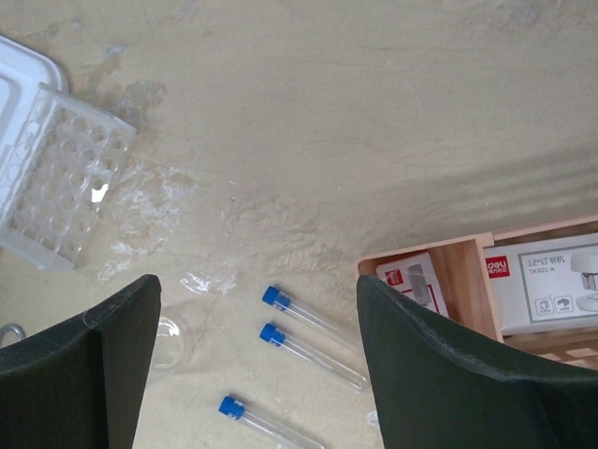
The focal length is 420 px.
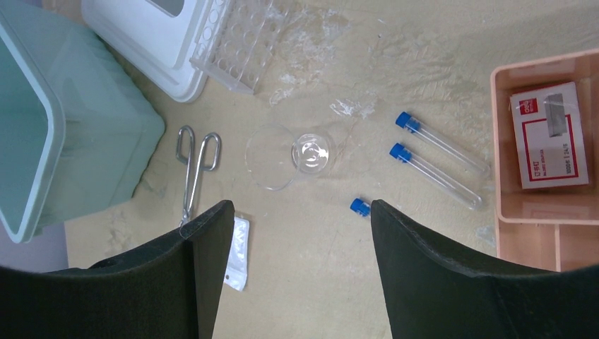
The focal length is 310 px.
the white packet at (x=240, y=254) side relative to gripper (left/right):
left
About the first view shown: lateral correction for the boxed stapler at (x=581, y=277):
right
